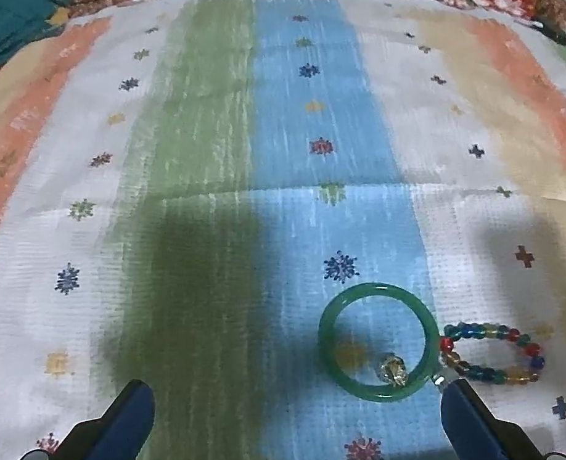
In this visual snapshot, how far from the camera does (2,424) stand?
17.2 centimetres

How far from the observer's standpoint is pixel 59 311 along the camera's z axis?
0.219m

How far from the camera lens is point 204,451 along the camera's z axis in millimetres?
174

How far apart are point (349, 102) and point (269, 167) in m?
0.113

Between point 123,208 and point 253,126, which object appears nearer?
point 123,208

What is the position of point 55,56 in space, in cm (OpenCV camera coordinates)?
(-31.5, -25.3, 42.0)

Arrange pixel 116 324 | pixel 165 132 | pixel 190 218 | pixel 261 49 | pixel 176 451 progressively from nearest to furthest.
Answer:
pixel 176 451
pixel 116 324
pixel 190 218
pixel 165 132
pixel 261 49

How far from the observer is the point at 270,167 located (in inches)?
11.48

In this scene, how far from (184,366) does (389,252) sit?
15.1 centimetres

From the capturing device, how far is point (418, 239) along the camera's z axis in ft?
0.827

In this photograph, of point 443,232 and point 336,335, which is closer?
point 336,335

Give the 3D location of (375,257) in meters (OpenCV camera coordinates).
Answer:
(0.061, 0.017, 0.246)

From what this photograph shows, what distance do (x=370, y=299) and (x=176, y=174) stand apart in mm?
173

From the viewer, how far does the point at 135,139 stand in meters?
0.311

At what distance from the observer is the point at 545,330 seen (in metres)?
0.212

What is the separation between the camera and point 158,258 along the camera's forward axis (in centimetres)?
24.3

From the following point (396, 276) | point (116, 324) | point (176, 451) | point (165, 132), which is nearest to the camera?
point (176, 451)

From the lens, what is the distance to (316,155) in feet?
0.982

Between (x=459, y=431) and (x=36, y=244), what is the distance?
294mm

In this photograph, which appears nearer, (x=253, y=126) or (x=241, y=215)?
(x=241, y=215)

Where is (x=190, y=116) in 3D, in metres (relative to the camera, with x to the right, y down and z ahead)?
(-0.084, -0.105, 0.328)

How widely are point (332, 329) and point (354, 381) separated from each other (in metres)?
0.034

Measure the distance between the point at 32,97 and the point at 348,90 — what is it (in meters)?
0.365
